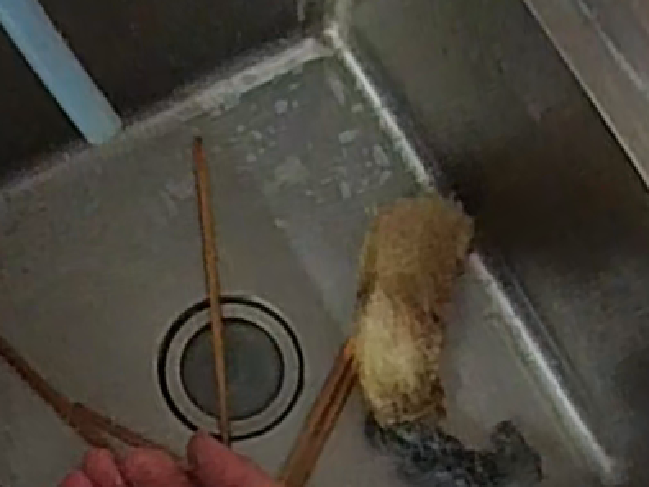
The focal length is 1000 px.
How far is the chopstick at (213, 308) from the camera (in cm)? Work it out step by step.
Endpoints: (197, 136), (228, 444)
Real size ≈ 25.4 cm
Size in the image = √((228 - 197)² + (444 - 136)²) = 310 px
Depth = focal length × real size / size in the image = 1000 × 25.4 / 310 = 81.9 cm
